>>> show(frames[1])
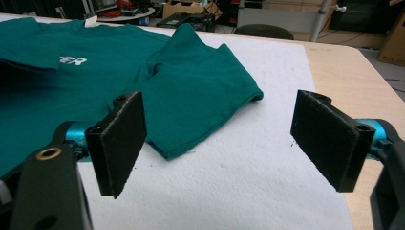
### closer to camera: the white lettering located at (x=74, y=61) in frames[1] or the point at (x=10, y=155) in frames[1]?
point at (x=10, y=155) in frames[1]

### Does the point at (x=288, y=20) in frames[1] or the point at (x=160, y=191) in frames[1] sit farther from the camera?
point at (x=288, y=20) in frames[1]

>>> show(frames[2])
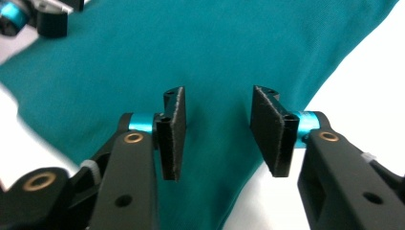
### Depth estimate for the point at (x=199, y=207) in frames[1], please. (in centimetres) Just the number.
13

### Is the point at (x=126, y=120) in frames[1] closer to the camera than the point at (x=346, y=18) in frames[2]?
Yes.

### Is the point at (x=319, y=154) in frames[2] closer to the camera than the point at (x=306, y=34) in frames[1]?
Yes.

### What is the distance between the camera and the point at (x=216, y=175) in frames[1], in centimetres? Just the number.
15

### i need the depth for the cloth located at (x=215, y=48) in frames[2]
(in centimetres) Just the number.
16

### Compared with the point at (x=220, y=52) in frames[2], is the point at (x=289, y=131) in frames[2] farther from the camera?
No.

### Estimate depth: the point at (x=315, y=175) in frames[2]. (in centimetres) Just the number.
7

